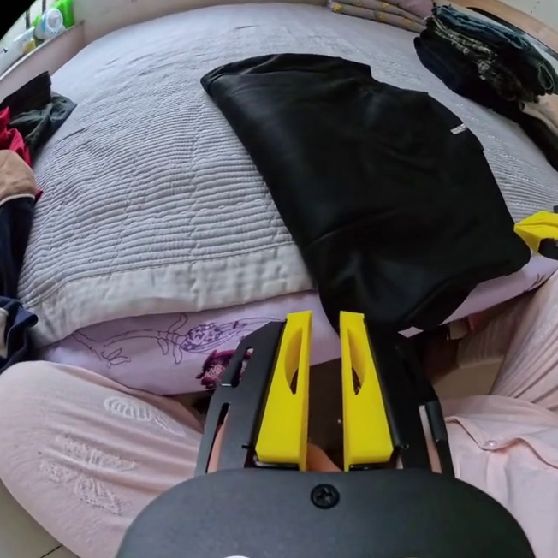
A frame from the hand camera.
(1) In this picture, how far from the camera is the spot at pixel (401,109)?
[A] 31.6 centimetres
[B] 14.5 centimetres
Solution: [A]
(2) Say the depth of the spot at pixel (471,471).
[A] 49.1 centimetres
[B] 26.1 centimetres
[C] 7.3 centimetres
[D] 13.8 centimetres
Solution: [D]
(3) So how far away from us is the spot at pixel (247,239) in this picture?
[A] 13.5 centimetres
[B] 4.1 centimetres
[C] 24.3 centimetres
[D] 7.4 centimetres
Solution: [C]
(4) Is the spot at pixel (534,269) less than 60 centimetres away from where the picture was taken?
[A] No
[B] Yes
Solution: [B]
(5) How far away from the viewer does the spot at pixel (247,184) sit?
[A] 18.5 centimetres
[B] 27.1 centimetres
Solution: [B]
